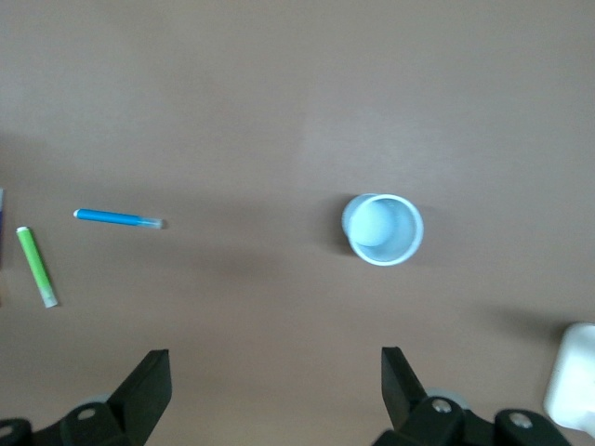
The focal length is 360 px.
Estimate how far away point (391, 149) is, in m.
0.52
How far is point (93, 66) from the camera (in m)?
0.52
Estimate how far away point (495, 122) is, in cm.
51.0
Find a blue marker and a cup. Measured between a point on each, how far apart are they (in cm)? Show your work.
Blue marker: pixel (84, 214), depth: about 53.8 cm
Cup: pixel (383, 223), depth: about 53.0 cm
Offset in the image plane: about 44.8 cm
Depth offset = 53.8 - 53.0 = 0.8 cm
Distance = sqrt(offset in the image plane^2 + depth offset^2) = sqrt(44.8^2 + 0.8^2) = 44.8 cm
